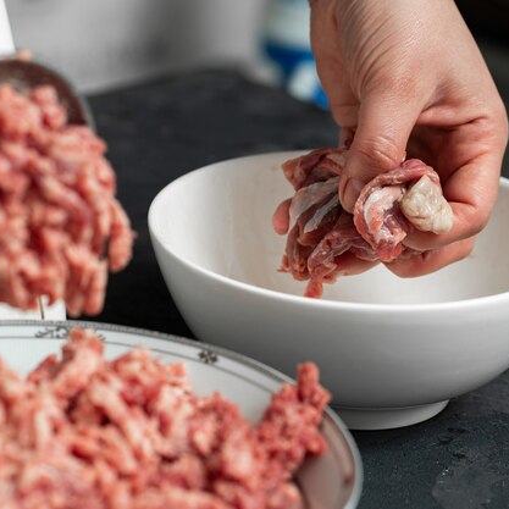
**How much distance separates the camera from the raw fatty meat chunk located at column 368, row 222 in millimeters?**
661

